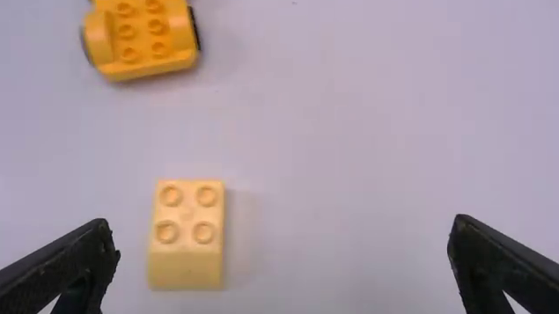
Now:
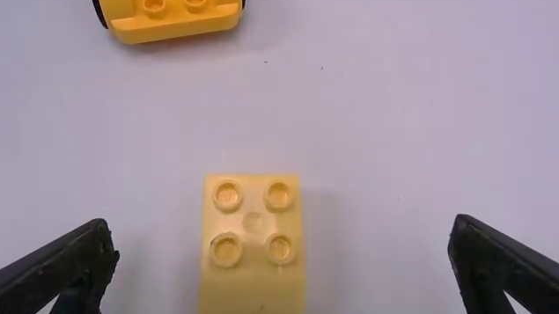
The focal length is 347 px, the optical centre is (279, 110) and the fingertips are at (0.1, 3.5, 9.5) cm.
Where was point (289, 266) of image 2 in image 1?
[207, 243]
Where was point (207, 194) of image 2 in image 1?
[156, 194]
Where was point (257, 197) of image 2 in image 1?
[190, 196]
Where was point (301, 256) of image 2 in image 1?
[218, 237]
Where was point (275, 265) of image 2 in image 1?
[197, 242]
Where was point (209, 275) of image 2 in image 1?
[154, 248]
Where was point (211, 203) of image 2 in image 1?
[158, 200]
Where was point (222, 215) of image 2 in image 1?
[165, 208]
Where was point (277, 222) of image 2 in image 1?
[203, 213]
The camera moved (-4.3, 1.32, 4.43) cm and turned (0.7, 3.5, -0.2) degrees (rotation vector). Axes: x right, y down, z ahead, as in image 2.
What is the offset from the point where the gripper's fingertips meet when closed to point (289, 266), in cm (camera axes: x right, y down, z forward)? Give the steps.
Same point in image 1: (207, 243)
Lens distortion: small
With the camera's turn undone = (207, 243) rotated by (-0.7, -3.5, 0.2) degrees = (184, 250)
Shift in x = 184 - 289 = -105 px
Pixels from centre = 184 - 279 = -95 px
Depth = (focal length * move right - pixels from centre * move ahead) / shift = (347 * (-4.3) - (-95) * 4.43) / (-105) = (-1492.1 - (-420.85)) / (-105) = -1071.25 / (-105) = 10.2 cm
Right of the camera = (x - centre x) * depth / focal length = (289 - 279) * 10.2 / 347 = 0.3 cm
Down from the camera = (y - centre y) * depth / focal length = (266 - 110) * 10.2 / 347 = 4.6 cm
From the fingertips = (right, down, depth) - fingertips = (0.3, 4.6, 10.2) - (0.1, 3.5, 9.5) = (0.2, 1.1, 0.7) cm
If I closed now, would that point be between the fingertips? maybe
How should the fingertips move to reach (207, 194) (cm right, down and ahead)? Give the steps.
Same point in image 1: (156, 194)
Lens distortion: small
With the camera's turn undone = (156, 194) rotated by (-0.7, -3.5, 0.2) degrees = (131, 200)
Shift in x = 131 - 207 = -76 px
Pixels from centre = 131 - 279 = -148 px
Depth = (focal length * move right - pixels from centre * move ahead) / shift = (347 * (-4.3) - (-148) * 4.43) / (-76) = (-1492.1 - (-655.64)) / (-76) = -836.46 / (-76) = 11.0 cm
Right of the camera = (x - centre x) * depth / focal length = (207 - 279) * 11.0 / 347 = -2.3 cm
Down from the camera = (y - centre y) * depth / focal length = (194 - 110) * 11.0 / 347 = 2.7 cm
From the fingertips = (right, down, depth) - fingertips = (-2.3, 2.7, 11.0) - (0.1, 3.5, 9.5) = (-2.4, -0.8, 1.5) cm
If I closed now, would that point be between the fingertips? no
